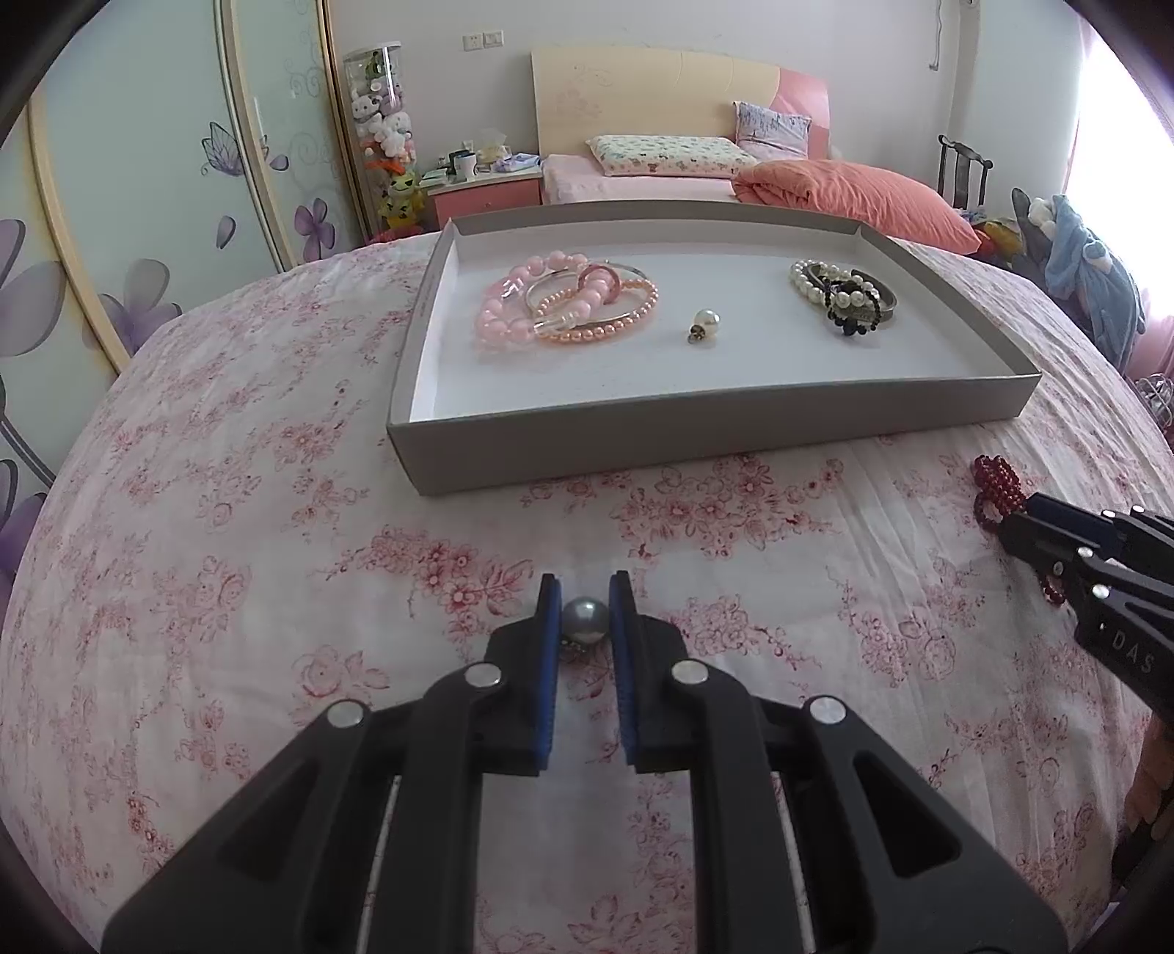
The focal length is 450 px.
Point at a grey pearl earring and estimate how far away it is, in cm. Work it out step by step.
Location: (585, 621)
Opposite edges: (585, 596), (585, 645)
Span in pixels = 645 - 596 = 49 px
True span ≈ 1.3 cm
Distance = focal length · true span / span in pixels = 450 · 1.3 / 49 = 11.9 cm
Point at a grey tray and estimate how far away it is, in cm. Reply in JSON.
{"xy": [698, 439], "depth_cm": 14.9}
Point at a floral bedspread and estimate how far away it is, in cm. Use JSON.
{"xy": [221, 558], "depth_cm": 13.7}
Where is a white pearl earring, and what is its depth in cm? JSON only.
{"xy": [705, 322], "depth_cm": 20.1}
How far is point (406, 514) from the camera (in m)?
0.150
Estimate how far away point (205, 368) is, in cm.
23.2
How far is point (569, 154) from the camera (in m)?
1.657
